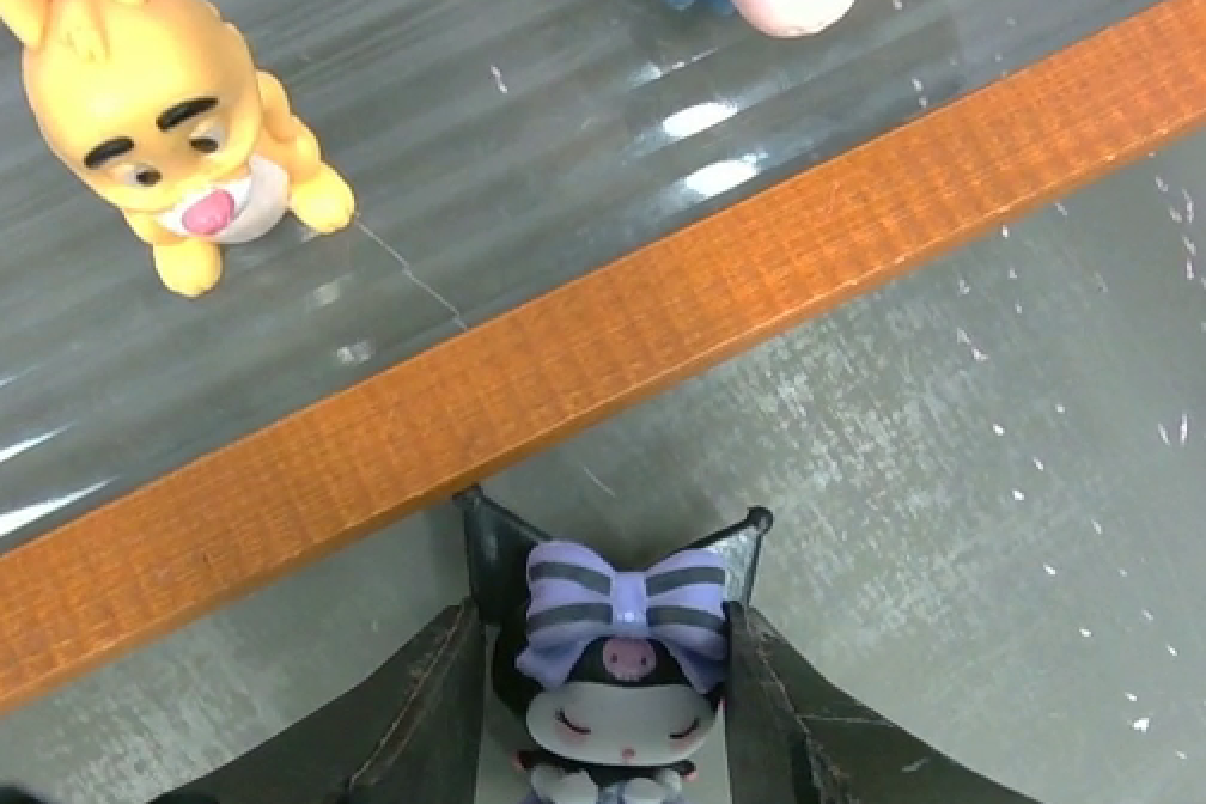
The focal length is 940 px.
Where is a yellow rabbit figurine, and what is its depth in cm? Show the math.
Pixel: (149, 96)
Opposite edges: (56, 154), (224, 20)
Size in pixels = √((224 - 56)² + (154 - 20)²) = 215 px
Real size ≈ 2.3 cm
Distance = focal length · real size / size in pixels = 940 · 2.3 / 215 = 10.1 cm
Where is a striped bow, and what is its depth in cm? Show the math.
Pixel: (587, 604)
Opposite edges: (526, 614), (722, 620)
Size in pixels = √((722 - 526)² + (620 - 614)²) = 196 px
Real size ≈ 2.8 cm
Distance = focal length · real size / size in pixels = 940 · 2.8 / 196 = 13.4 cm
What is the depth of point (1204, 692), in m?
0.181
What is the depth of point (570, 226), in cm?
15.6
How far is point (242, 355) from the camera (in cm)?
15.1
